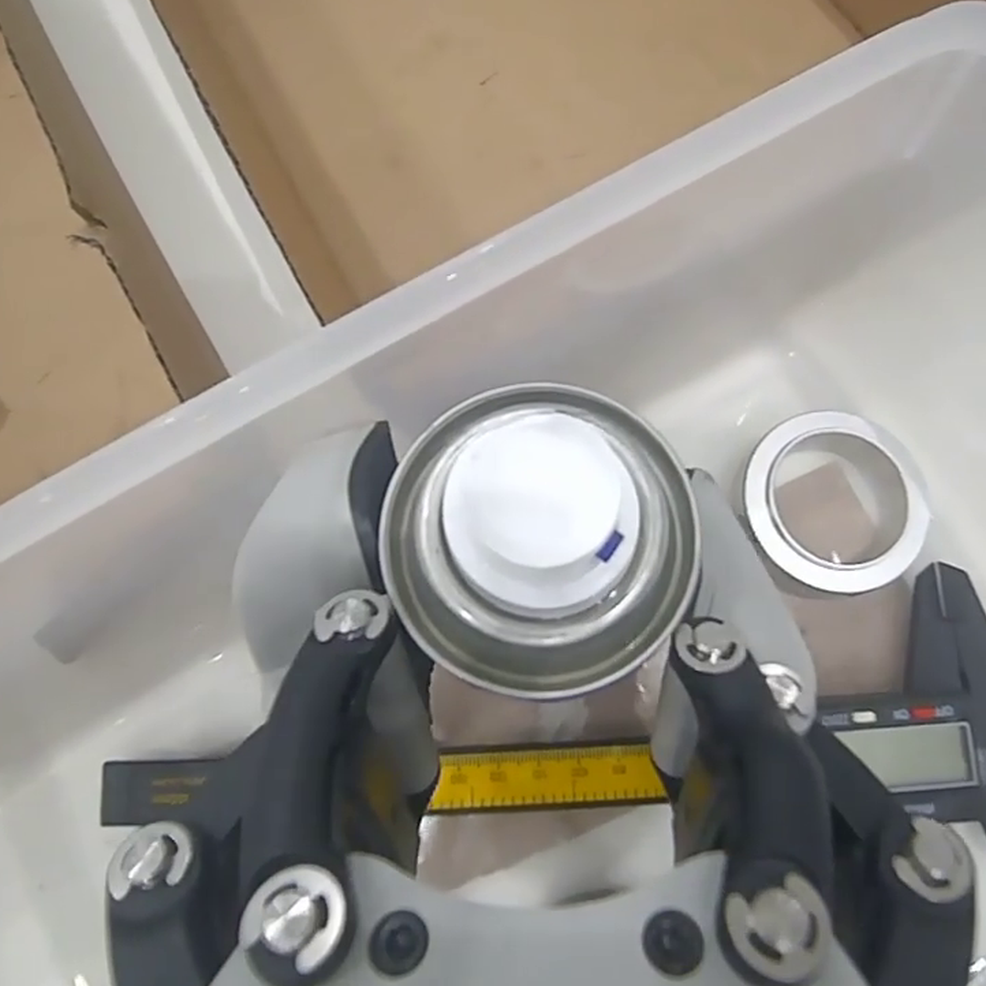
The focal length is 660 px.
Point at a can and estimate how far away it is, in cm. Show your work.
Pixel: (540, 529)
Edges: (380, 542), (699, 542)
Size in pixels = 699 - 380 = 319 px
Real size ≈ 4.9 cm
Distance = focal length * real size / size in pixels = 660 * 4.9 / 319 = 10.1 cm
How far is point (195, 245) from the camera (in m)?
0.216
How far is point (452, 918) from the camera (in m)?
0.061
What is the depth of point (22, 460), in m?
0.196
